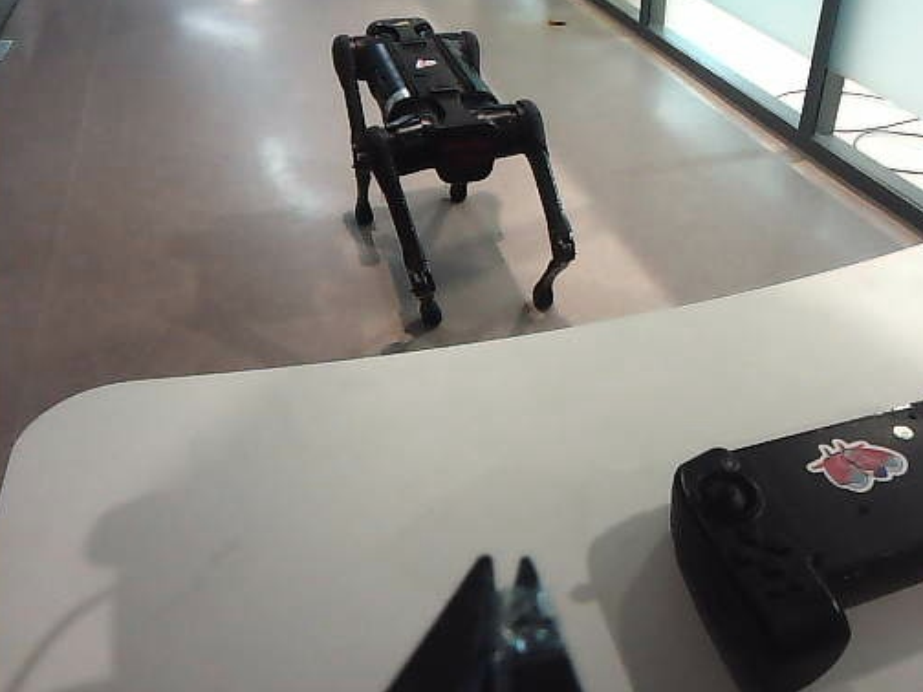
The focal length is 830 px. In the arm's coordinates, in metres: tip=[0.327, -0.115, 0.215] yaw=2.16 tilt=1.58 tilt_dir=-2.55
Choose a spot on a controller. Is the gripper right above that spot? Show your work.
Controller: pixel (795, 524)
Spot straight below the gripper: below the image
Offset right in the image ≈ 0.102 m
Offset up in the image ≈ 0.219 m
Image right, in the arm's axes = (cos(yaw), sin(yaw)) = (cos(2.16), sin(2.16)) = (-0.556, 0.831)
Image up, in the arm's axes = (-sin(yaw), cos(yaw)) = (-0.831, -0.556)
Move = offset right · image right + offset up · image up = 0.102 · (-0.556, 0.831) + 0.219 · (-0.831, -0.556) = (-0.239, -0.037) m
Target = tip + move = (0.327, -0.115) + (-0.239, -0.037) = (0.088, -0.152) m
Length of the move = √((-0.239)² + (-0.037)²) = 0.242 m
Lined up (within 0.02 m)? 0.242 ≥ 0.02, so no
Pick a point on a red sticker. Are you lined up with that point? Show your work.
Red sticker: pixel (852, 465)
Spot straight below the gripper: below the image
Offset right in the image ≈ 0.140 m
Offset up in the image ≈ 0.264 m
Image right, in the arm's axes = (cos(yaw), sin(yaw)) = (cos(2.16), sin(2.16)) = (-0.556, 0.831)
Image up, in the arm's axes = (-sin(yaw), cos(yaw)) = (-0.831, -0.556)
Move = offset right · image right + offset up · image up = 0.140 · (-0.556, 0.831) + 0.264 · (-0.831, -0.556) = (-0.297, -0.030) m
Target = tip + move = (0.327, -0.115) + (-0.297, -0.030) = (0.030, -0.145) m
Length of the move = √((-0.297)² + (-0.030)²) = 0.299 m
Lined up (within 0.02 m)? 0.299 ≥ 0.02, so no
